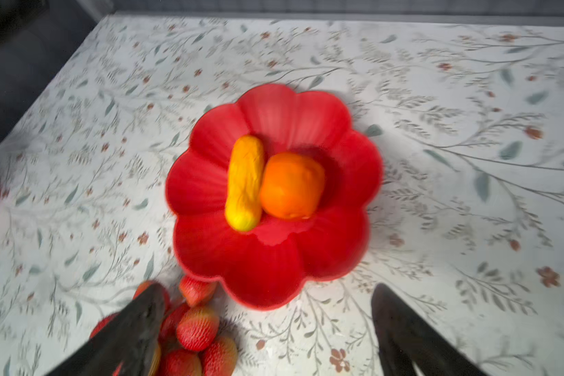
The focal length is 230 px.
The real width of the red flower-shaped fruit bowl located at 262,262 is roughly 24.2 centimetres.
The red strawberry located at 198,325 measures 3.6 centimetres across.
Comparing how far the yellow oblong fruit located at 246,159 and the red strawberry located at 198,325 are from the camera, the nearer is the red strawberry.
